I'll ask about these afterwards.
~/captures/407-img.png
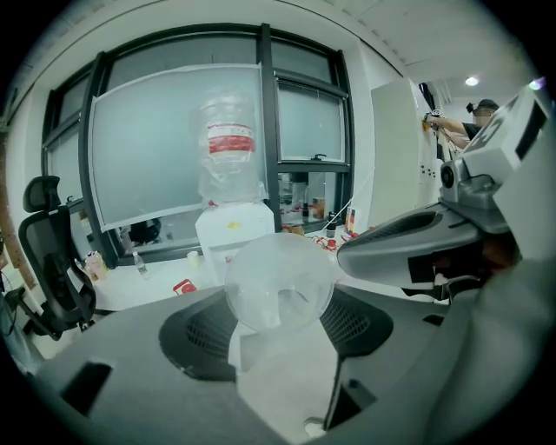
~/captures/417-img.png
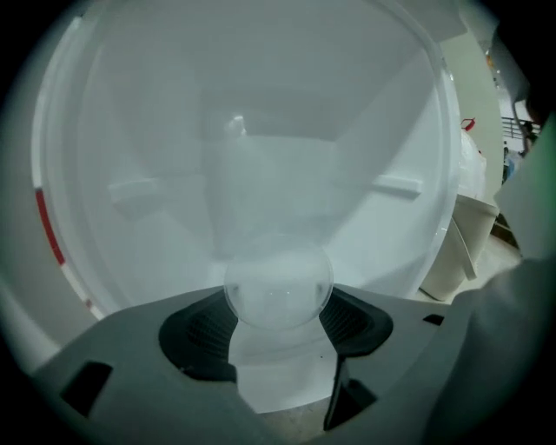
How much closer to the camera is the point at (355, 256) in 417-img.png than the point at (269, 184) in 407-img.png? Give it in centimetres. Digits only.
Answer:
77.7
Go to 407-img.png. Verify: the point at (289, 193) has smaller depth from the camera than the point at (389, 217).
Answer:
Nope.
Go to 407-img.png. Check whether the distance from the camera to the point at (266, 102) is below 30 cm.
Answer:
Nope.
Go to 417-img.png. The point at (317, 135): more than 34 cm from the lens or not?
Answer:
Nope.
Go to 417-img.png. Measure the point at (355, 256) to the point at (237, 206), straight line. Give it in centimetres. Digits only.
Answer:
25.8
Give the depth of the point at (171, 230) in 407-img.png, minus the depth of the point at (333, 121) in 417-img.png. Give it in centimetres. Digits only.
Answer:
84.1
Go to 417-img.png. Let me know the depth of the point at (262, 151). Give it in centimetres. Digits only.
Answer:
16.9
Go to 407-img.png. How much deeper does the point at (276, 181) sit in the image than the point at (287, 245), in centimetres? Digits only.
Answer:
94.5
